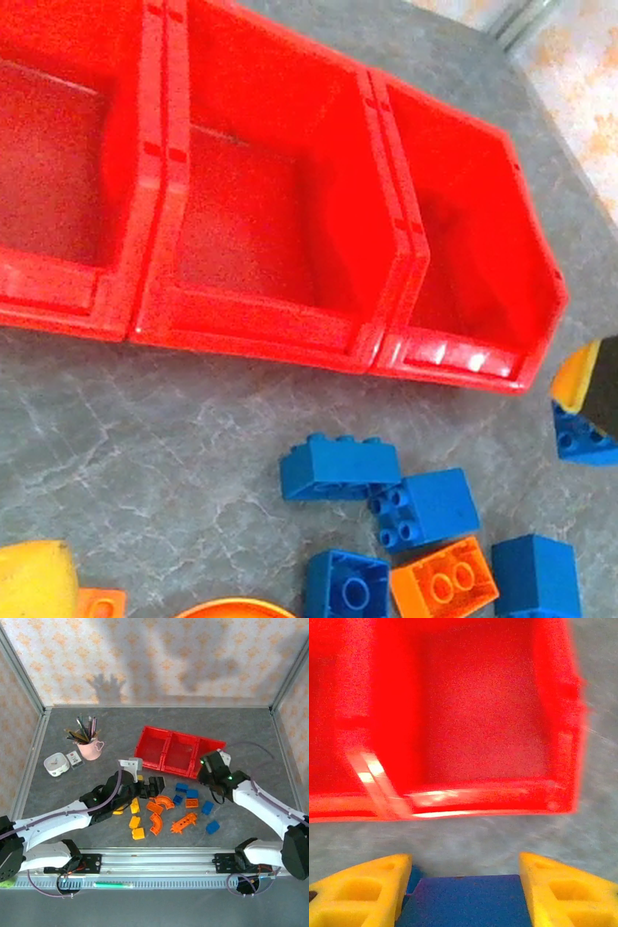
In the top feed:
- gripper tip distance to the orange brick at x=442, y=586: 20.3 centimeters.
